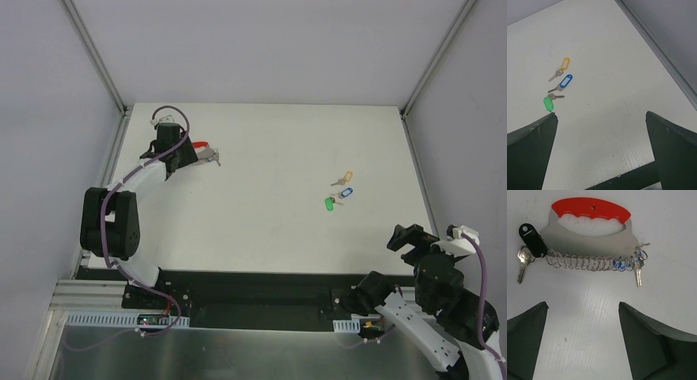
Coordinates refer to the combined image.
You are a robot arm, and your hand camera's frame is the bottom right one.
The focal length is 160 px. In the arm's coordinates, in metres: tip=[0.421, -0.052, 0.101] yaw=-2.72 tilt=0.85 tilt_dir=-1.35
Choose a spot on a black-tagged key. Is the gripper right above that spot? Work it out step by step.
Black-tagged key: at (530, 248)
Where the gripper would land: (570, 295)
Error right in the image ≈ -0.055 m
Error up in the image ≈ 0.066 m
Image right, in the arm's axes = (cos(yaw), sin(yaw)) = (cos(-2.72), sin(-2.72)) = (-0.912, -0.409)
Image up, in the arm's axes = (-sin(yaw), cos(yaw)) = (0.409, -0.912)
Move = error right × image right + error up × image up = -0.055 × (-0.912, -0.409) + 0.066 × (0.409, -0.912) = (0.077, -0.038) m
New position = tip + move = (0.421, -0.052) + (0.077, -0.038) = (0.498, -0.090) m
Length of the move = √(0.077² + (-0.038)²) = 0.086 m
Lined up (within 0.02 m)? 0.086 ≥ 0.02, so no
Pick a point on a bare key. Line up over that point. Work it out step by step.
Bare key: at (638, 271)
Where the gripper would land: (570, 295)
Error right in the image ≈ 0.112 m
Error up in the image ≈ 0.036 m
Image right, in the arm's axes = (cos(yaw), sin(yaw)) = (cos(-2.72), sin(-2.72)) = (-0.912, -0.409)
Image up, in the arm's axes = (-sin(yaw), cos(yaw)) = (0.409, -0.912)
Move = error right × image right + error up × image up = 0.112 × (-0.912, -0.409) + 0.036 × (0.409, -0.912) = (-0.087, -0.079) m
New position = tip + move = (0.421, -0.052) + (-0.087, -0.079) = (0.334, -0.131) m
Length of the move = √((-0.087)² + (-0.079)²) = 0.118 m
Lined up before the move (within 0.02 m)? 0.118 ≥ 0.02, so no
